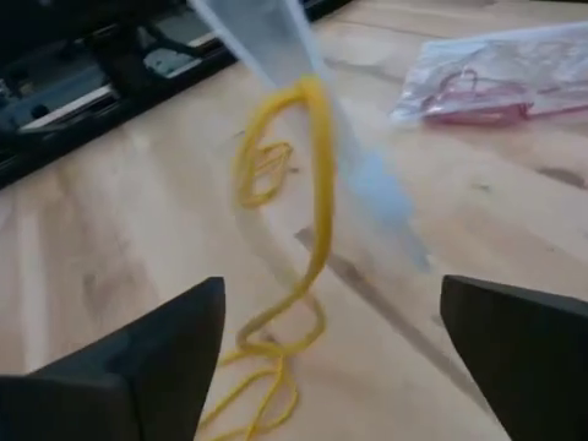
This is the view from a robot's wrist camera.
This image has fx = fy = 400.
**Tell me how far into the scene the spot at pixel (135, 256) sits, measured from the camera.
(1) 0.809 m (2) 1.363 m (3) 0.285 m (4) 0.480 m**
3

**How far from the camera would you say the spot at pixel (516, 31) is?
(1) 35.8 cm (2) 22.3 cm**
1

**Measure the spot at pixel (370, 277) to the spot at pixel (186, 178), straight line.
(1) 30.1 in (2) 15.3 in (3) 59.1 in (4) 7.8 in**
4

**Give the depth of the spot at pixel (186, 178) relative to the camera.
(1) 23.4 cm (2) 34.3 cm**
2

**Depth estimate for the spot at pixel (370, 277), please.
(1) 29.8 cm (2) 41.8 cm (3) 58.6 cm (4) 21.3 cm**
4

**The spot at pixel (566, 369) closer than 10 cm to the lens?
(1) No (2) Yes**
2

